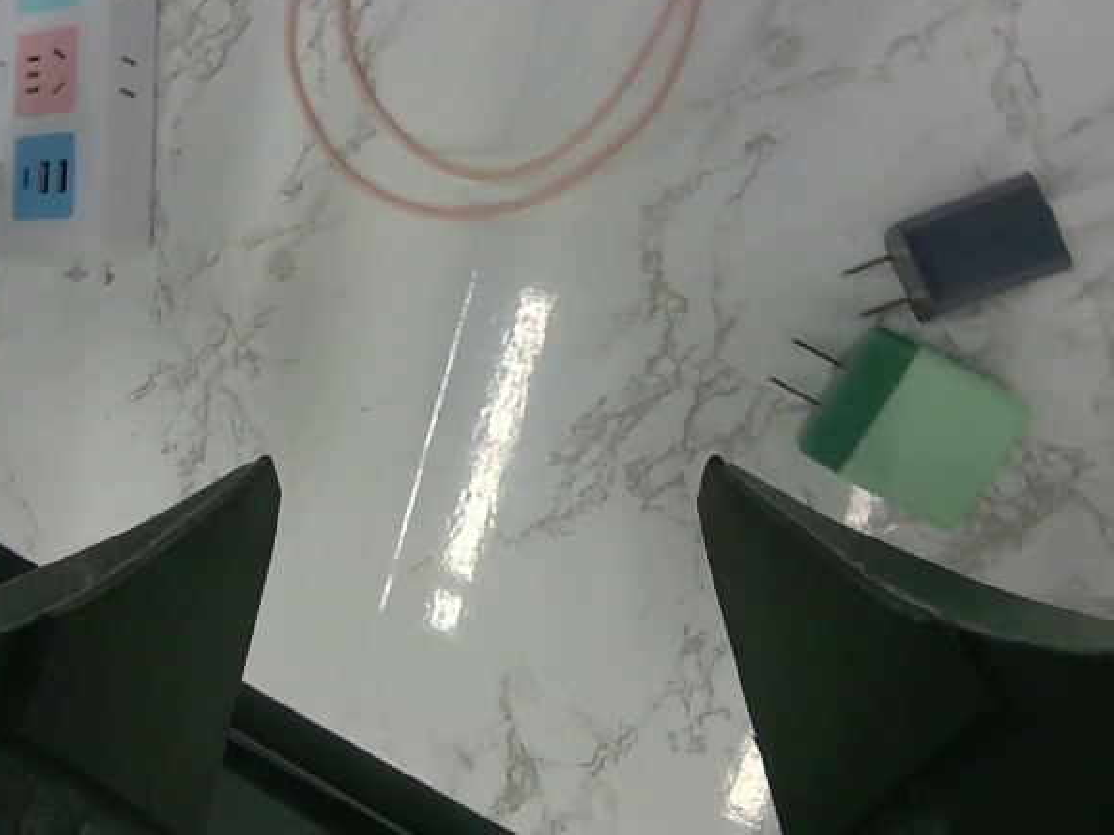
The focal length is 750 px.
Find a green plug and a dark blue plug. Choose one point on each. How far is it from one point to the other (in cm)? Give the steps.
Green plug: pixel (913, 429), depth ~ 19.7 cm
Dark blue plug: pixel (980, 246), depth ~ 19.0 cm
Offset in the image plane ~ 4.9 cm
Depth offset = 19.7 - 19.0 = 0.7 cm
Total distance = sqrt(offset in the image plane**2 + depth offset**2) = sqrt(4.9**2 + 0.7**2) = 4.9 cm
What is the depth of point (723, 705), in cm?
24.1
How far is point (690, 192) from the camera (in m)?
0.24
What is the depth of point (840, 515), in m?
0.23
